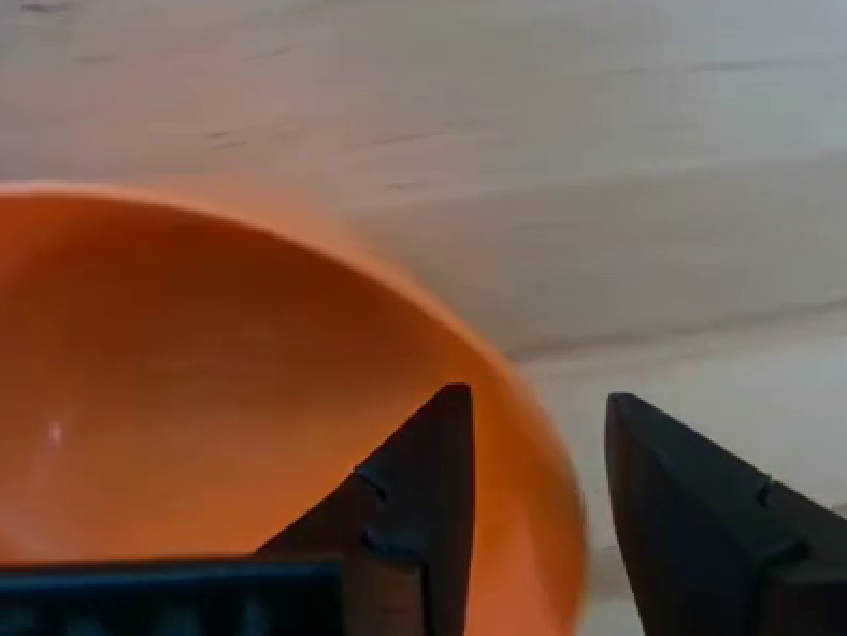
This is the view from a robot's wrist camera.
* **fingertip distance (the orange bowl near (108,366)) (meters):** 0.079
